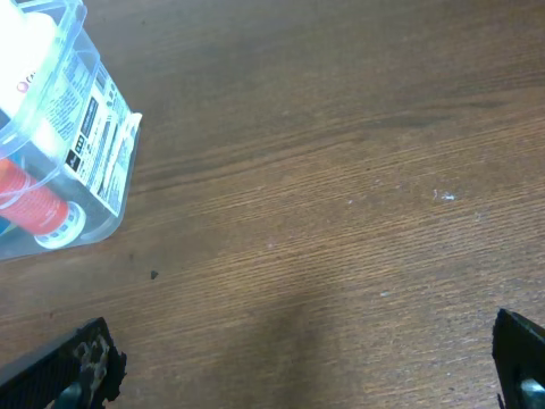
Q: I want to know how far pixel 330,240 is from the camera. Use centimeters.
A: Roughly 21.6 centimeters from the viewpoint.
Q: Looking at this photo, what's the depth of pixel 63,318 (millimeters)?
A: Looks like 226 millimeters.
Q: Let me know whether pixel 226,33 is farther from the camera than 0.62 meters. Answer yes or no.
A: No.
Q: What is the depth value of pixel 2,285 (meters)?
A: Somewhere near 0.249 meters.
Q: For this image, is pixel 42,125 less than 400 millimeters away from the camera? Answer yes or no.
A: Yes.
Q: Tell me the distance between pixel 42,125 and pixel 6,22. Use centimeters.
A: It comes to 7.3 centimeters.
